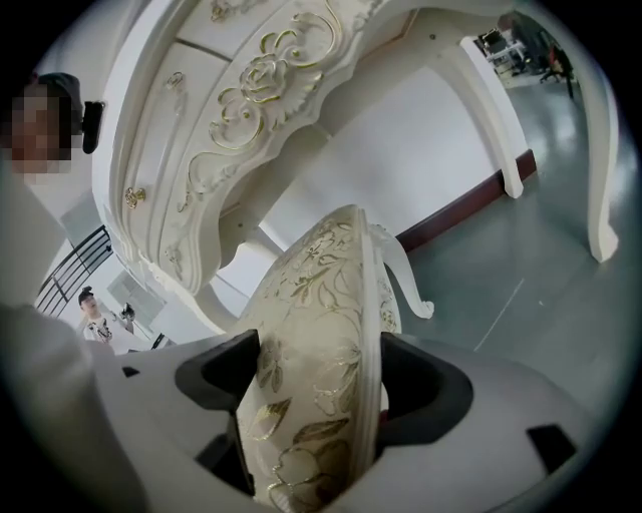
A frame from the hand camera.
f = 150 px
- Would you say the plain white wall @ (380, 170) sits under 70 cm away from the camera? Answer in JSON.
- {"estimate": true}
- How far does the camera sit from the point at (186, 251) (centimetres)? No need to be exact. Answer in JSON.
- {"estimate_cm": 17}
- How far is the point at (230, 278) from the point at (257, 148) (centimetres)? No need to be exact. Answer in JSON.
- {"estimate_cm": 117}
